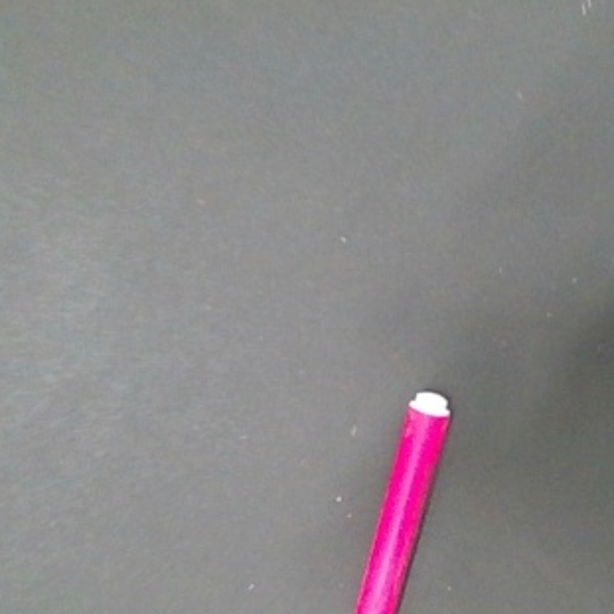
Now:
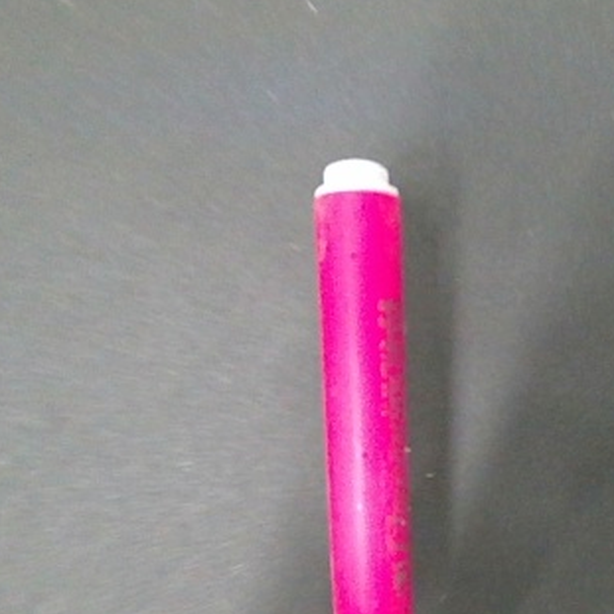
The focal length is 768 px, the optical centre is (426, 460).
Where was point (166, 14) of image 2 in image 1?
[255, 221]
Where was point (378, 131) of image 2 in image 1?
[363, 316]
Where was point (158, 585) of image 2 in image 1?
[174, 542]
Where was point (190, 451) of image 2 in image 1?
[211, 471]
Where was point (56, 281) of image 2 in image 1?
[153, 357]
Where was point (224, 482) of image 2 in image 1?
[227, 493]
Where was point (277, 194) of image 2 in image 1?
[296, 338]
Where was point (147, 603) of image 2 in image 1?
[165, 551]
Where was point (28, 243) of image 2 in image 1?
[142, 332]
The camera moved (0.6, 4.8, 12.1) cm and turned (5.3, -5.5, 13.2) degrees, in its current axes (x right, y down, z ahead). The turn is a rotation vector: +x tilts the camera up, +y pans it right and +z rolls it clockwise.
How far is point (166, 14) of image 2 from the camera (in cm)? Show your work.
In image 1: (255, 221)
Lens distortion: small
With the camera's turn undone = (255, 221) rotated by (-5.3, 5.5, -13.2) degrees = (293, 335)
Shift in y = 335 - 14 = 321 px
Pixels from centre = 335 - 460 = -125 px
Depth = (focal length * move down - pixels from centre * move ahead) / shift = (768 * 4.8 - (-125) * 12.1) / 321 = (3686.4 - (-1512.5)) / 321 = 5198.9 / 321 = 16.2 cm
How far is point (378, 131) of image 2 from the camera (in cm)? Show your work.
In image 1: (363, 316)
Lens distortion: small
With the camera's turn undone = (363, 316) rotated by (-5.3, 5.5, -13.2) degrees = (414, 398)
Shift in y = 398 - 131 = 267 px
Pixels from centre = 398 - 460 = -62 px
Depth = (focal length * move down - pixels from centre * move ahead) / shift = (768 * 4.8 - (-62) * 12.1) / 267 = (3686.4 - (-750.2)) / 267 = 4436.6 / 267 = 16.6 cm
